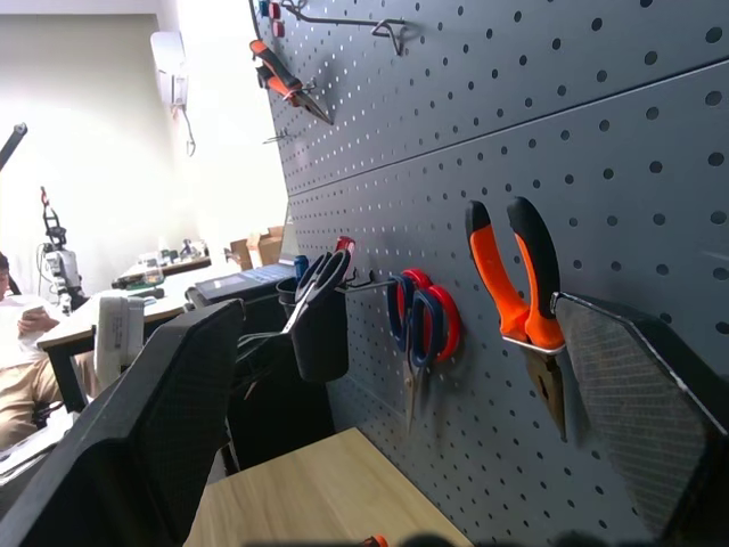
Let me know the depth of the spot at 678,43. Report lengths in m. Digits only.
0.176
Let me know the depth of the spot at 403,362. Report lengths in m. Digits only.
0.478
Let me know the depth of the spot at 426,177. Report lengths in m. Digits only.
0.358
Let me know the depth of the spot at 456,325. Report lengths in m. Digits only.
0.364
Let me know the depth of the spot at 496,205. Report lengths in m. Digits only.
0.292
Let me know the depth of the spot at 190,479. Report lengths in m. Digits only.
0.073
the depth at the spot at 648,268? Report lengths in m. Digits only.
0.208
